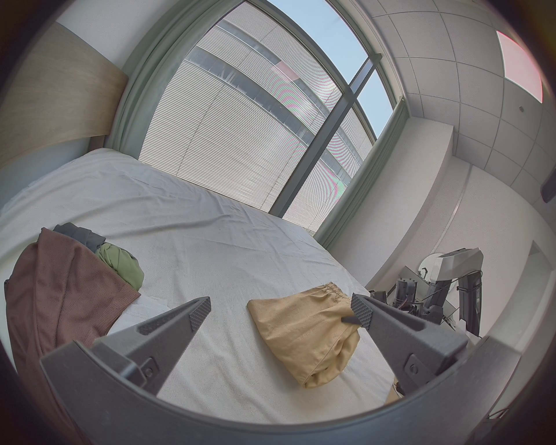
<question>Which of these is closer to the viewer: the spot at (274, 212) or the spot at (368, 220)? Answer in JSON.</question>
<answer>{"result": "spot at (274, 212)"}</answer>
<question>The spot at (335, 254) — depth in meters? Answer in JSON.</question>
<answer>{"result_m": 2.13}</answer>
<question>Along the viewing direction, how far away is the spot at (391, 245) in meters? Answer in JSON.</question>
<answer>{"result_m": 1.65}</answer>
<question>what is distance of the spot at (320, 86) to the camera
(Unit: meters) Answer in JSON.</question>
<answer>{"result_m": 1.17}</answer>
<question>When you look at this photo, can you tell me which of the two, the spot at (319, 171) or the spot at (230, 102), is positioned farther away from the camera that took it? Answer in JSON.</question>
<answer>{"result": "spot at (319, 171)"}</answer>
